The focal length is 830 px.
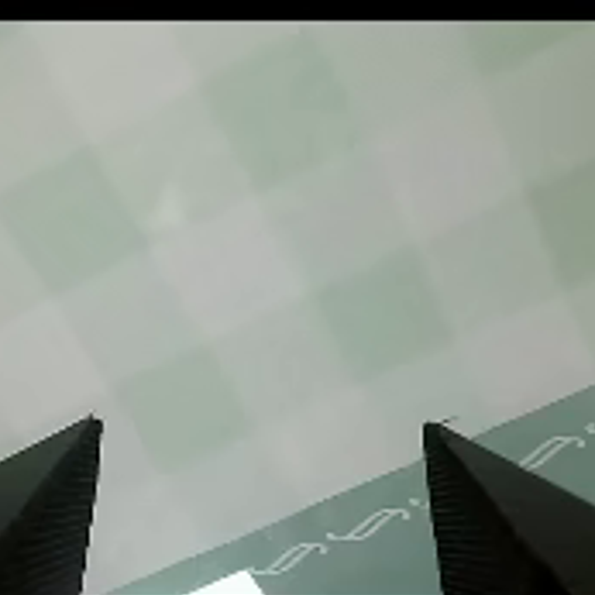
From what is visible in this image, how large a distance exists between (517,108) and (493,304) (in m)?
0.066

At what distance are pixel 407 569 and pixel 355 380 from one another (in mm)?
87

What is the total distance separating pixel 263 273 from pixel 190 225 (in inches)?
1.15

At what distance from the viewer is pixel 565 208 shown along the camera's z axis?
276 millimetres

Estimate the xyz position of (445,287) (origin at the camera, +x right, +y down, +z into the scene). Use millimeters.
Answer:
(51, -3, 285)

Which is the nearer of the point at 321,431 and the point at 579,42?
the point at 579,42

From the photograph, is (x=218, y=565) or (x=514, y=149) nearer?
(x=514, y=149)

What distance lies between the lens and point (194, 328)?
287 millimetres

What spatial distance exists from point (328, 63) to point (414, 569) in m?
0.196

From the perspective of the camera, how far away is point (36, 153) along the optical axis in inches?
10.39

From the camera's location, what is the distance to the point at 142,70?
25.6 centimetres

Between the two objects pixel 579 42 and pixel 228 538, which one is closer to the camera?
pixel 579 42

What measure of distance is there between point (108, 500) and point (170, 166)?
5.16 inches

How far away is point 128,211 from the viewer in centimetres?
27.2

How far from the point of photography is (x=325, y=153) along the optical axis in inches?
10.51

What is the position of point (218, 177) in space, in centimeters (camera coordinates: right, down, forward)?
(-2.6, -3.9, 26.9)

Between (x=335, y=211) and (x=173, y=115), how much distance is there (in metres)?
0.060

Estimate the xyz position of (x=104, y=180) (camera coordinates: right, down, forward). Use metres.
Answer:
(-0.062, -0.038, 0.268)

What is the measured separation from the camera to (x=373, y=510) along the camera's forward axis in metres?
0.316

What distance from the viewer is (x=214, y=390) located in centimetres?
29.6

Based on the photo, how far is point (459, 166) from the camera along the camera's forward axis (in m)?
0.270
